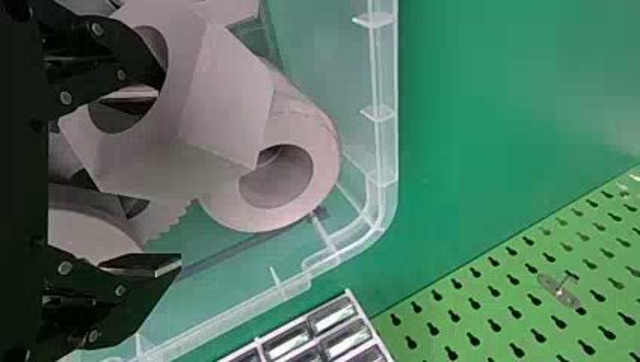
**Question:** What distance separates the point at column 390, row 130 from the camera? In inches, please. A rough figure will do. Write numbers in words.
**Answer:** Seven inches

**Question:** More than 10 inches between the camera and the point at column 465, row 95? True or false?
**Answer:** True

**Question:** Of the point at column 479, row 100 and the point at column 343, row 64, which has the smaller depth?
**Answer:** The point at column 343, row 64

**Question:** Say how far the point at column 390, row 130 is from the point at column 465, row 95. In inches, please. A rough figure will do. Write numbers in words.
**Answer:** Eleven inches

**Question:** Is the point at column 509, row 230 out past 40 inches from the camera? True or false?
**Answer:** False

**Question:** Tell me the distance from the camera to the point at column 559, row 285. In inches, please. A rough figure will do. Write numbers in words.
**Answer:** Twenty-five inches

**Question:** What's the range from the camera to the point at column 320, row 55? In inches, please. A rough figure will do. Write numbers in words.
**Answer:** Eight inches

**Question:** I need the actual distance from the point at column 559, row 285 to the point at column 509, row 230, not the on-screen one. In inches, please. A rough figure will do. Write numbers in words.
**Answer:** Five inches

